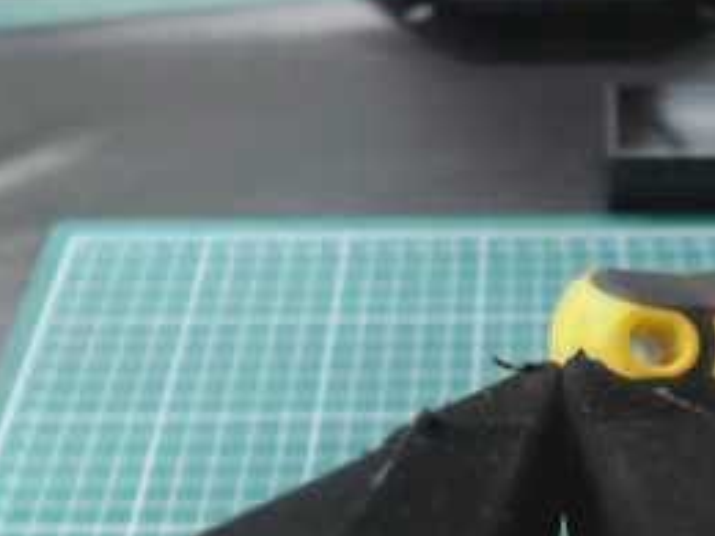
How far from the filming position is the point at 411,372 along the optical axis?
22.11 inches

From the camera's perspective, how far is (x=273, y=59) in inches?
28.26

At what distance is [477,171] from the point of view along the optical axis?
25.51 inches

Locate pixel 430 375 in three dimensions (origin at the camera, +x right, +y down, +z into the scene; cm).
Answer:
(2.3, 3.4, 56.0)

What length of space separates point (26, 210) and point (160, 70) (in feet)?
0.32

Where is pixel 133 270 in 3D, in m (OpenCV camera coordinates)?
(-0.075, 0.001, 0.613)

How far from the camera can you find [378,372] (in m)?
0.56

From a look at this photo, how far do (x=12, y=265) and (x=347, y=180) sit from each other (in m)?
0.12

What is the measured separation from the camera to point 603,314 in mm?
283

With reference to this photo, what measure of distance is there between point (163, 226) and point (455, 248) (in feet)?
0.34

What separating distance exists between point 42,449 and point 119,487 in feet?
0.10

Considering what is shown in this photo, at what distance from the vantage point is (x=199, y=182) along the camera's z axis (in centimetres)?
65.4

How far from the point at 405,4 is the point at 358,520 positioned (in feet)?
2.14

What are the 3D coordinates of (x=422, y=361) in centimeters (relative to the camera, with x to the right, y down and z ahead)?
(2.0, 3.0, 56.6)

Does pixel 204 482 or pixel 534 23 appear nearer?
pixel 204 482

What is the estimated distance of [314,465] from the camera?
20.96 inches

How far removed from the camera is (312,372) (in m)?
0.56

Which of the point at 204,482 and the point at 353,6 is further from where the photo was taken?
the point at 353,6

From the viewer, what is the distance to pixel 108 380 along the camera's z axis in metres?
0.57

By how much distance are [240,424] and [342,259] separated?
0.281ft
